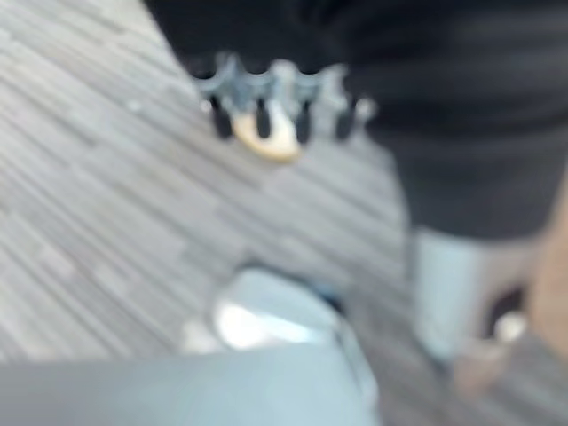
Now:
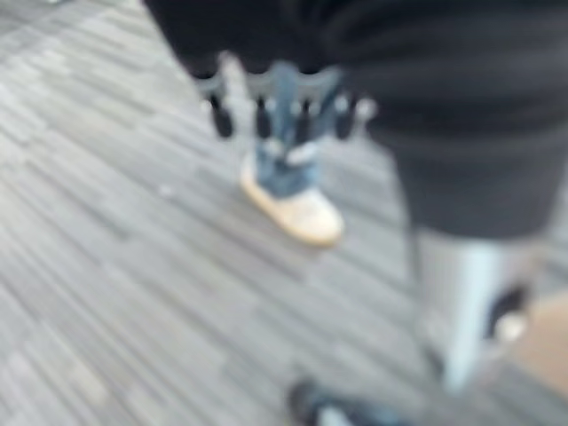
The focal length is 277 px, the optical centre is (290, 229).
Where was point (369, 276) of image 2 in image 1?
[319, 187]
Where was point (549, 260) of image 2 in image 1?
hidden
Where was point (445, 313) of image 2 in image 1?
on the gripper
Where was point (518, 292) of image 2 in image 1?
on the gripper
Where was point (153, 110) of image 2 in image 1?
[123, 29]
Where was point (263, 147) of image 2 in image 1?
hidden
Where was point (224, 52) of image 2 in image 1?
on the gripper
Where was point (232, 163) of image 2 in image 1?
hidden
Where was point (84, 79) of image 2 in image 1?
out of view
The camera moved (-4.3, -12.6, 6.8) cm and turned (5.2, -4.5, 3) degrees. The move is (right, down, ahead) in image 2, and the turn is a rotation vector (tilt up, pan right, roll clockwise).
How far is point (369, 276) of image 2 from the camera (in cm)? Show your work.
In image 1: (319, 187)
Lens distortion: small
Corrected for the turn = (319, 187) rotated by (-5.2, 4.5, -3) degrees = (339, 210)
Disparity in y = 210 - 276 = -66 px
Pixels from centre = 210 - 229 = -19 px
Depth = (focal length × move down - pixels from centre × move ahead) / disparity = (277 × (-12.6) - (-19) × 6.8) / (-66) = (-3490.2 - (-129.2)) / (-66) = -3361 / (-66) = 50.9 cm
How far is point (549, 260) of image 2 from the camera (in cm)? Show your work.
In image 1: hidden, so can't triangulate
Depth by eye ≈ 52.0 cm
